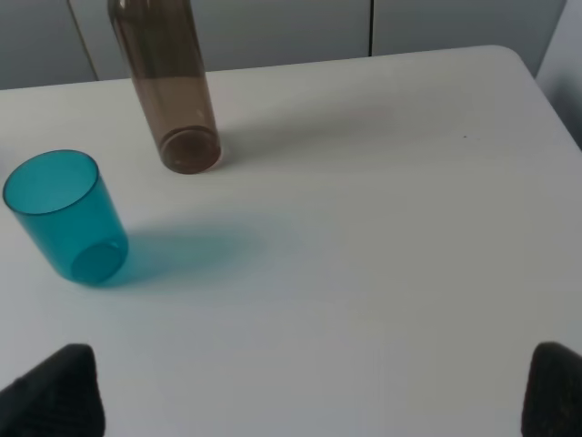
Input: Compute the depth of the teal cup at <66, 218> in camera coordinates. In centimeters, please. Answer in JSON.
Output: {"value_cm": 39.5}
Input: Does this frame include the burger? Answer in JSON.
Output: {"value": false}
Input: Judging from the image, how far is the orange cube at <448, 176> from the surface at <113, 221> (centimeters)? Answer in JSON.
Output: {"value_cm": null}
Input: For this image, determine the depth of the surface at <163, 169>. In centimeters, please. Answer in JSON.
Output: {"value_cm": 53.5}
